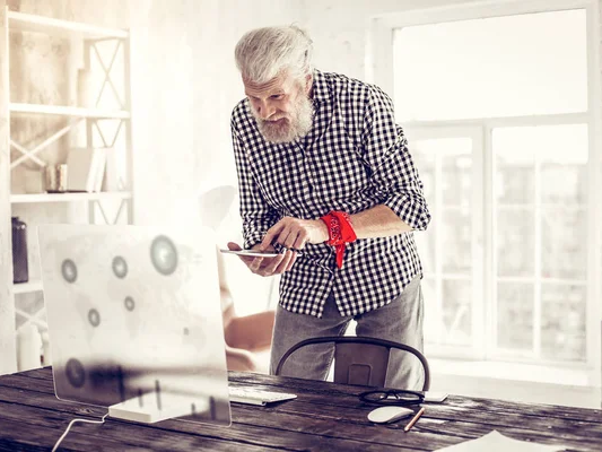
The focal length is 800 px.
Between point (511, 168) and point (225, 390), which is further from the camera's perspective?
point (511, 168)

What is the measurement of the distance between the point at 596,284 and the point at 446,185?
114 cm

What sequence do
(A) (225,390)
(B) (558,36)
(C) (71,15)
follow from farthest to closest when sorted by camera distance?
(B) (558,36) > (C) (71,15) > (A) (225,390)

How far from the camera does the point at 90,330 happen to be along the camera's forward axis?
5.05ft

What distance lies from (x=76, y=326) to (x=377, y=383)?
2.77 feet

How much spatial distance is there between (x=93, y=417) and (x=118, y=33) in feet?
8.54

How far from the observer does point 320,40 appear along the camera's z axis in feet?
17.8

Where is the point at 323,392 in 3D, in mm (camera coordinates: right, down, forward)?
(52, 380, 1820)

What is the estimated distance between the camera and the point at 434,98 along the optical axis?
17.4 feet

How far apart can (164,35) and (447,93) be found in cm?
191

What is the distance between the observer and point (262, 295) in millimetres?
5154

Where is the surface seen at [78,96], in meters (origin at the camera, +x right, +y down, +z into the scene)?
(-1.07, -0.62, 3.88)

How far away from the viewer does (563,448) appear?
1.32 metres

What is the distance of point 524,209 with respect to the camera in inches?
197

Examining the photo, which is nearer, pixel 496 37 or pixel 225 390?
pixel 225 390

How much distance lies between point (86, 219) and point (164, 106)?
2.59ft

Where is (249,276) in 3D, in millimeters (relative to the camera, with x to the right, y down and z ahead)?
(-327, 316, 5034)

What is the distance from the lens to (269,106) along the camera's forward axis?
219 centimetres

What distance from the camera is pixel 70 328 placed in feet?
5.16

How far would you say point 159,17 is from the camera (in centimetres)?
439

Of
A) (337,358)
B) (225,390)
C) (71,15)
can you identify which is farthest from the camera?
(71,15)

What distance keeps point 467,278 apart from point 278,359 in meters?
3.05

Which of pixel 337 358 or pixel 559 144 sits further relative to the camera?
pixel 559 144
